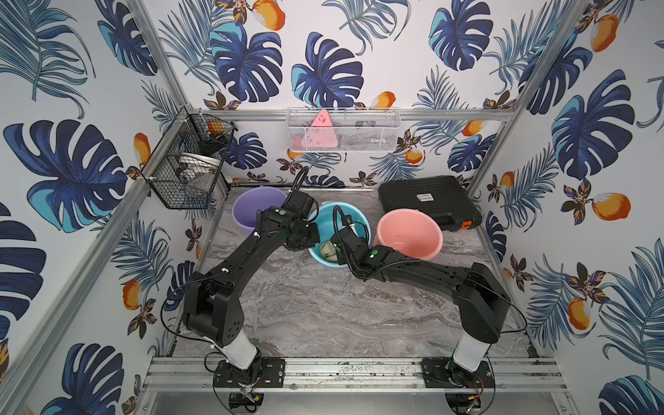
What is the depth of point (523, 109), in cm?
91.5
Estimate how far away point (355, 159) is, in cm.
114.0
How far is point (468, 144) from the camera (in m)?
1.08
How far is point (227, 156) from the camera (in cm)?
113.6
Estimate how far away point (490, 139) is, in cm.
105.9
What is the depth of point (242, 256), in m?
0.49
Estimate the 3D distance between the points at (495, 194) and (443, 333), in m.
0.63
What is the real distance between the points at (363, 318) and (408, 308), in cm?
16.0
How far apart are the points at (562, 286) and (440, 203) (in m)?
0.48
